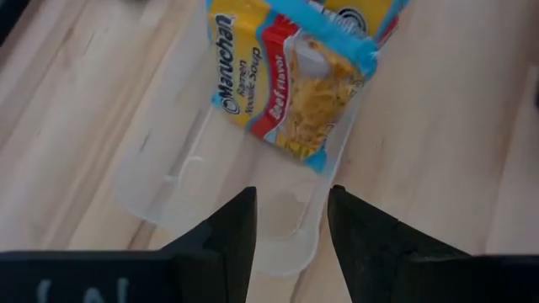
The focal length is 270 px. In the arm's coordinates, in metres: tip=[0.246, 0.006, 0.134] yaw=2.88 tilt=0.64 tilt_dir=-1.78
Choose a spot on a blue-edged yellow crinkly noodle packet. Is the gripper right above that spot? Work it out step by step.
Blue-edged yellow crinkly noodle packet: at (296, 47)
Going straight down, the gripper lands at: (289, 220)
Gap right in the image: about 0.003 m
Gap up in the image: about 0.087 m
Image right, in the arm's axes = (cos(yaw), sin(yaw)) = (cos(2.88), sin(2.88)) = (-0.966, 0.259)
Image up, in the arm's axes = (-sin(yaw), cos(yaw)) = (-0.259, -0.966)
Move = gap right * image right + gap up * image up = 0.003 * (-0.966, 0.259) + 0.087 * (-0.259, -0.966) = (-0.025, -0.083) m
Goal = tip + move = (0.246, 0.006) + (-0.025, -0.083) = (0.221, -0.077) m
Length of the move = sqrt((-0.025)^2 + (-0.083)^2) = 0.087 m
Lined up (within 0.02 m)? 0.087 >= 0.02, so no
